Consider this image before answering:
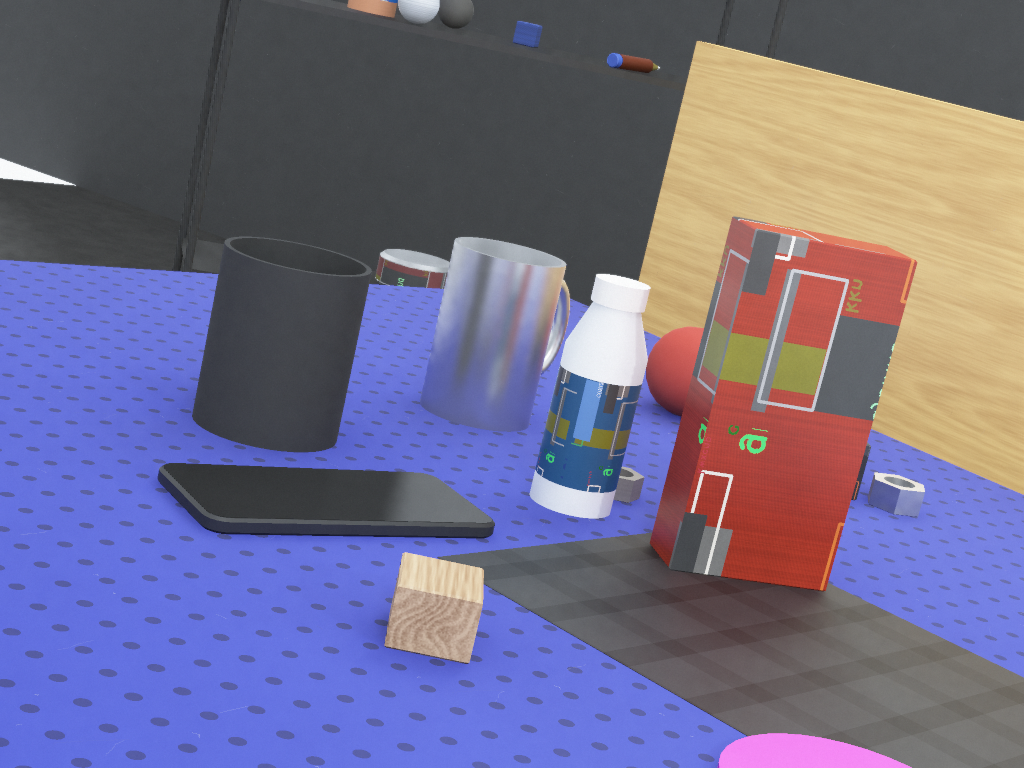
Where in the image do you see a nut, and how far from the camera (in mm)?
[896,494], 1111 mm

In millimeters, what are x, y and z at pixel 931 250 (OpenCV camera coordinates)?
(339, -108, 1426)

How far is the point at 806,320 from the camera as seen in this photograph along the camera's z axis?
881 mm

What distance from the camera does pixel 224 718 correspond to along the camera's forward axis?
0.629m

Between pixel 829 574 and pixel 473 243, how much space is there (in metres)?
0.335

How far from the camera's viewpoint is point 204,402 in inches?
37.91

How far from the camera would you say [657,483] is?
1.061 metres

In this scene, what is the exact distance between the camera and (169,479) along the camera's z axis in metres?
0.847

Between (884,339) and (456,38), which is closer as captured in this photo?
(884,339)

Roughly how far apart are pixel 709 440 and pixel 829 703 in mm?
165

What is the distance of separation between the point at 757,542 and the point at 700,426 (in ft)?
0.228

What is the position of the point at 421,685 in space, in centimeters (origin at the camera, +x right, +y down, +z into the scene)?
(-3.6, 11.9, 69.5)

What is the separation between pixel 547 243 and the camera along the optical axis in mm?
4576

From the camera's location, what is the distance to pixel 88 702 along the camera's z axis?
61.8 cm

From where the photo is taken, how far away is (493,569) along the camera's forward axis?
0.845m

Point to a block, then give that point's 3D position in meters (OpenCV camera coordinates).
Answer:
(435,608), at (-0.031, 0.092, 0.719)

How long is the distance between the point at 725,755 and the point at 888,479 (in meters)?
0.486

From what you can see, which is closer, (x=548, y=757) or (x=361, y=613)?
(x=548, y=757)
